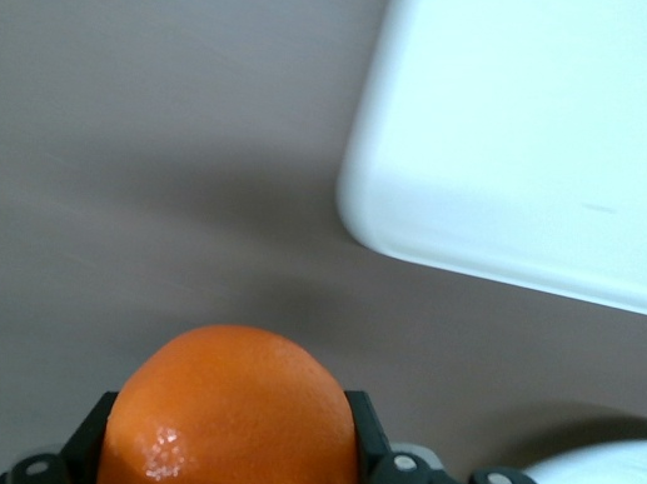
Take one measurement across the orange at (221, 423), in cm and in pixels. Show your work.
Real span ≈ 6.7 cm
Opposite edges: (108, 423), (352, 423)
Span in pixels = 352 - 108 = 244 px
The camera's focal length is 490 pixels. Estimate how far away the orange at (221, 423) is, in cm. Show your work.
Distance = focal length × real span / span in pixels = 490 × 6.7 / 244 = 13.5 cm
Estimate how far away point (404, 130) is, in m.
0.252
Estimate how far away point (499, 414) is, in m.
0.302
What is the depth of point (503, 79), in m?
0.245
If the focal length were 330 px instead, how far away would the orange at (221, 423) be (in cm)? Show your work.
Distance = focal length × real span / span in pixels = 330 × 6.7 / 244 = 9.1 cm
